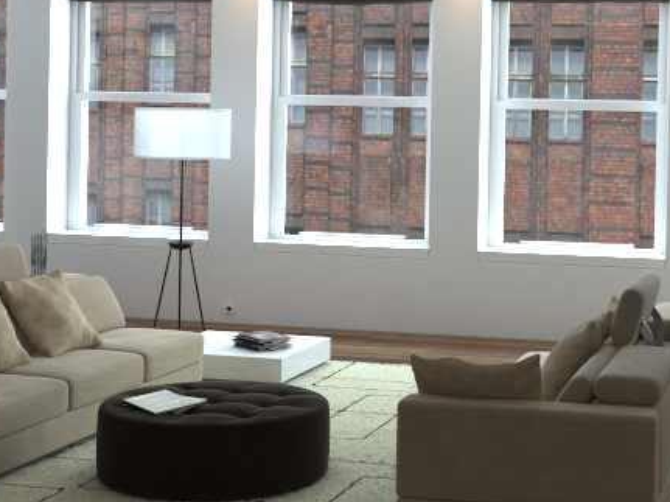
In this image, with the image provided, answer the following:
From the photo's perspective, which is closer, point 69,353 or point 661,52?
point 69,353

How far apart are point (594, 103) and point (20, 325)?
4.95 metres

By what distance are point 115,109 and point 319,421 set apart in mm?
6126

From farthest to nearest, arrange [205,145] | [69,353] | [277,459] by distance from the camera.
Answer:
[205,145]
[69,353]
[277,459]

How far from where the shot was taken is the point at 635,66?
10.5 metres

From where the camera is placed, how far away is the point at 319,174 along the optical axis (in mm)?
11349

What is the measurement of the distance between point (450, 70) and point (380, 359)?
237 centimetres

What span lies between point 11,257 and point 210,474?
2.31 metres

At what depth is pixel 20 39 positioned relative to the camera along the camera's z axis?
38.6ft

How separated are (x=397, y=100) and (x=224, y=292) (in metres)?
2.08

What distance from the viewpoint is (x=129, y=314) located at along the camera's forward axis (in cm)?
1163

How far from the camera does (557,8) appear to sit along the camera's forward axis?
1062 centimetres

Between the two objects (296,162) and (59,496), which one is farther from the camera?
(296,162)

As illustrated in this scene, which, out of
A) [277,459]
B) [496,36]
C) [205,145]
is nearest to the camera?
[277,459]

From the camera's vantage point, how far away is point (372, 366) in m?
9.38

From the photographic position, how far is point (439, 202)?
10.7 m

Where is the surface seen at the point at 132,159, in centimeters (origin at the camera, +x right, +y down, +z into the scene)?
(-169, -78, 1189)

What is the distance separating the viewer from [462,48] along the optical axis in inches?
414

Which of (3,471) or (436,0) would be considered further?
(436,0)

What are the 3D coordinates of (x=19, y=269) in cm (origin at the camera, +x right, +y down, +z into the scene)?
(-171, 9, 785)

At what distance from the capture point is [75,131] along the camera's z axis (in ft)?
39.5

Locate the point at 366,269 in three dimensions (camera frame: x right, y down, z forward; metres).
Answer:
(0.25, 0.14, 10.93)

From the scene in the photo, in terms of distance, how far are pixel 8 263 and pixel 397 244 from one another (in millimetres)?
3996
